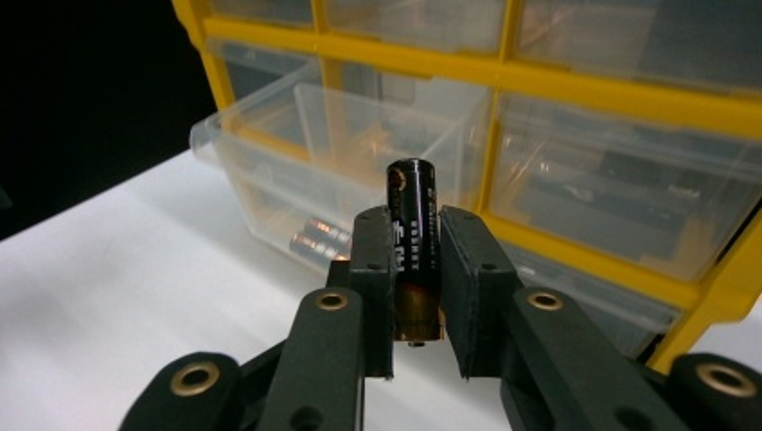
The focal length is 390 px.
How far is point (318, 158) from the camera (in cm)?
26.4
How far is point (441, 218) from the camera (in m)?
0.092
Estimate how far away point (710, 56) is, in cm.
14.8
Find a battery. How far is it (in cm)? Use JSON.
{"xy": [410, 182], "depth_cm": 9.0}
